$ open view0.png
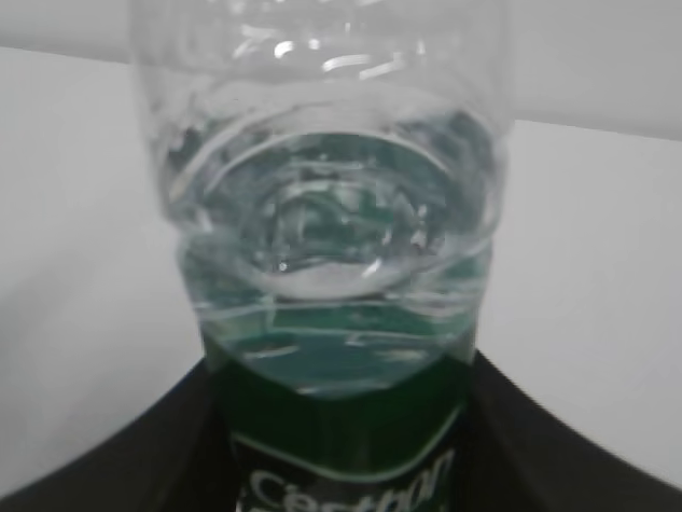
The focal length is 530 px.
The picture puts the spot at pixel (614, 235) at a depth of 37 cm.
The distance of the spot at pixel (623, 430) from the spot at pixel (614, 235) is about 15 cm.
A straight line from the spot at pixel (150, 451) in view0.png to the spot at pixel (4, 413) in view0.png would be 26 cm long.
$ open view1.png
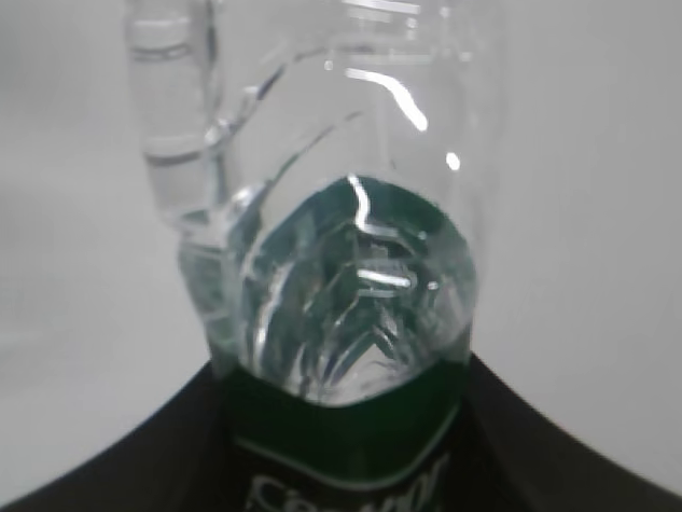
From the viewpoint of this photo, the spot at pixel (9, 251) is 24 cm away.
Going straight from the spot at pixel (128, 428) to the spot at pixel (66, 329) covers 9 cm.
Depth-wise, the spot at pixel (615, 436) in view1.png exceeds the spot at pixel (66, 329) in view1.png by 17 cm.
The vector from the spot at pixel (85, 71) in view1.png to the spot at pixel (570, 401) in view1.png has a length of 43 cm.
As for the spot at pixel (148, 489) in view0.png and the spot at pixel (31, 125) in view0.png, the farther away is the spot at pixel (31, 125) in view0.png.
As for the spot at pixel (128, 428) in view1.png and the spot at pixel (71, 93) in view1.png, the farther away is the spot at pixel (128, 428) in view1.png.
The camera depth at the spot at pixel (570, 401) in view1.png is 45 cm.
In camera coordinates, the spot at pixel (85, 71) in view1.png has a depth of 26 cm.
